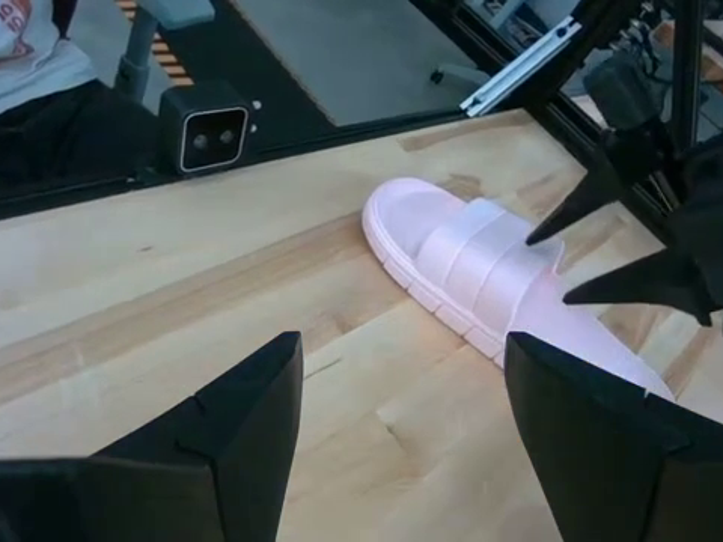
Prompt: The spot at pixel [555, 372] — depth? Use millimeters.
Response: 82 millimeters.

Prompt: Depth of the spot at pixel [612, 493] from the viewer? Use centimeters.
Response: 6.7 centimeters.

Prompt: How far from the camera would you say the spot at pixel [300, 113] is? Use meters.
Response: 1.871 meters.

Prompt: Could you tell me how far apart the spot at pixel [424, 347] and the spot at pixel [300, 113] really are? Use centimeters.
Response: 170.9 centimeters.

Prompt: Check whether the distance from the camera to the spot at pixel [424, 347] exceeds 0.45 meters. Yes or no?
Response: No.

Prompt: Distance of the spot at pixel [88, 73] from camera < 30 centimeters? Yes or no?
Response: No.

